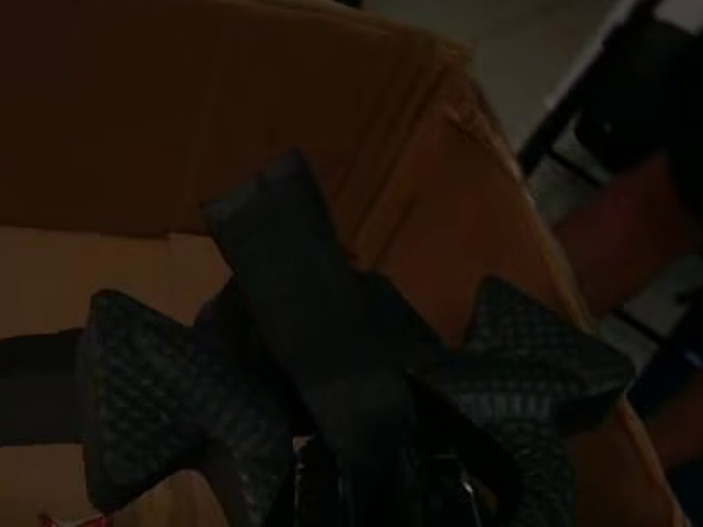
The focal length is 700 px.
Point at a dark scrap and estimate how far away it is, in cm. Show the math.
Pixel: (2, 393)
Edges: (10, 338), (18, 444)
Size in the image = √((18 - 10)² + (444 - 338)²) = 106 px
True size ≈ 2.3 cm
Distance from the camera = focal length × true size / size in the image = 700 × 2.3 / 106 = 15.2 cm
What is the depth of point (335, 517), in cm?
8.5
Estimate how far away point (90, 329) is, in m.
0.12
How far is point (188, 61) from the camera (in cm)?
35.6
